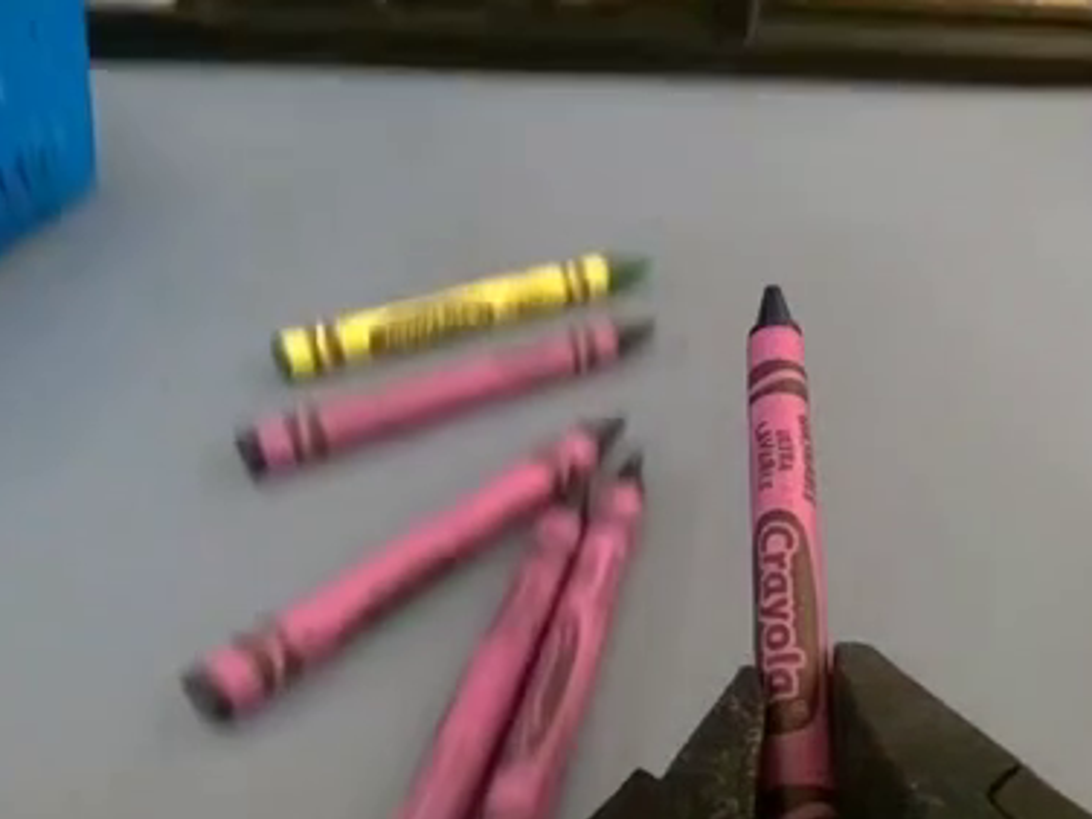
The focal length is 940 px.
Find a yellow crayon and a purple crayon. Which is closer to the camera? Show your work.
Yellow crayon: pixel (379, 332), depth ≈ 19.6 cm
Purple crayon: pixel (248, 669), depth ≈ 13.3 cm
Comparison: 13.3 < 19.6
Closer: purple crayon
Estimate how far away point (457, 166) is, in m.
0.27
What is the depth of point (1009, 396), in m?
0.21
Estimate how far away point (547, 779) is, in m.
0.13
